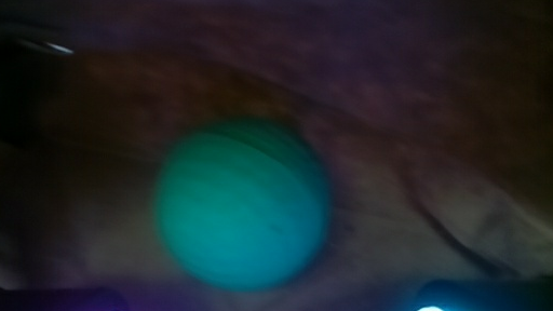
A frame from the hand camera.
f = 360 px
Judging by the image, how wide do you think the green ball at pixel (244, 188) is in mm? Just the number. -> 38
